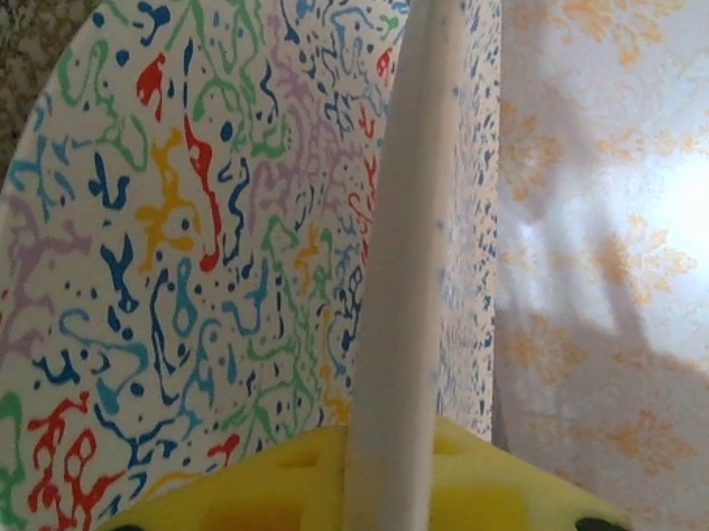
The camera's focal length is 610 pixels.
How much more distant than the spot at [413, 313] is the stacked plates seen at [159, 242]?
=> 0.087m
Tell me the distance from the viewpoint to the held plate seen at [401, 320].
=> 0.072m
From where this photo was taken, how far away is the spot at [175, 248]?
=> 0.163m
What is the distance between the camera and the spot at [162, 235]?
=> 0.159m
